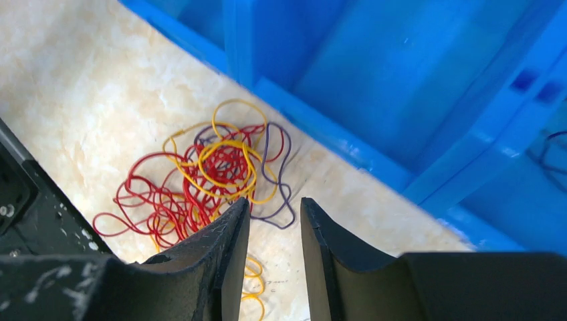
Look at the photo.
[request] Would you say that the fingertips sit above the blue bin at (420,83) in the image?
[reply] No.
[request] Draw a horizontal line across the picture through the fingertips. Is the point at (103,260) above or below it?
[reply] The point at (103,260) appears below the fingertips in the picture.
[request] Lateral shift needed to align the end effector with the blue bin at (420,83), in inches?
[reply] That's 4.6 in right.
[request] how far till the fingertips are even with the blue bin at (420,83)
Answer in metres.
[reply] About 0.123 m, forward only.
